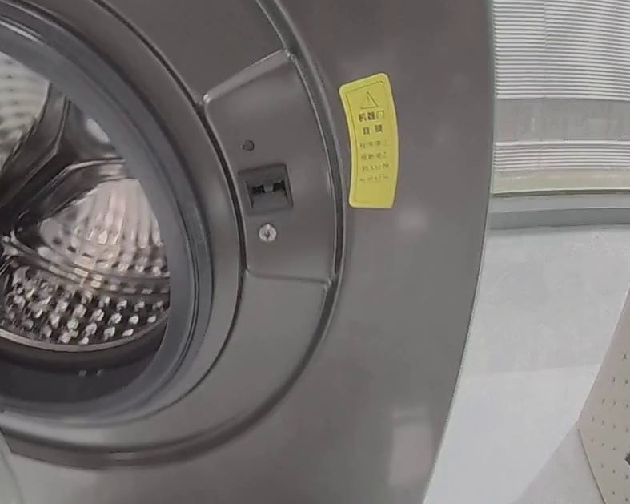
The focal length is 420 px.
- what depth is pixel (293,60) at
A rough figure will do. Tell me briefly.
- I'd estimate 161 millimeters.
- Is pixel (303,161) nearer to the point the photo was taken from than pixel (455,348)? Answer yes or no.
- Yes
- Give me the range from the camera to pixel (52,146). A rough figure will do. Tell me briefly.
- That's 447 millimeters.
